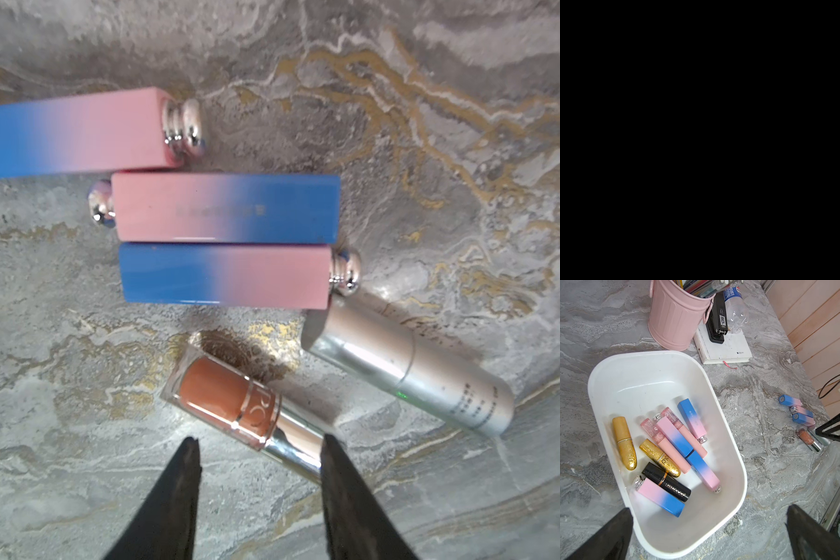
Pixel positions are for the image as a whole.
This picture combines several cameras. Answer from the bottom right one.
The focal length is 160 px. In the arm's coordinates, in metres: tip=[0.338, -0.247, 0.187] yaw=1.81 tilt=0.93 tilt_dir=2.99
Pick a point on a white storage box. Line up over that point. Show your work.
White storage box: at (645, 355)
Spot straight below the gripper: (662, 498)
Offset right in the picture ~ -0.051 m
Offset up in the picture ~ 0.177 m
Picture right, in the arm's axes = (cos(yaw), sin(yaw)) = (cos(1.81), sin(1.81)) = (-0.237, 0.972)
Picture up, in the arm's axes = (-sin(yaw), cos(yaw)) = (-0.972, -0.237)
Move = offset right * picture right + offset up * picture up = -0.051 * (-0.237, 0.972) + 0.177 * (-0.972, -0.237) = (-0.160, -0.092) m
New position = tip + move = (0.338, -0.247) + (-0.160, -0.092) = (0.178, -0.339) m
Length of the move = sqrt((-0.160)**2 + (-0.092)**2) = 0.185 m
Lined up already (within 0.02 m)? 0.185 >= 0.02, so no
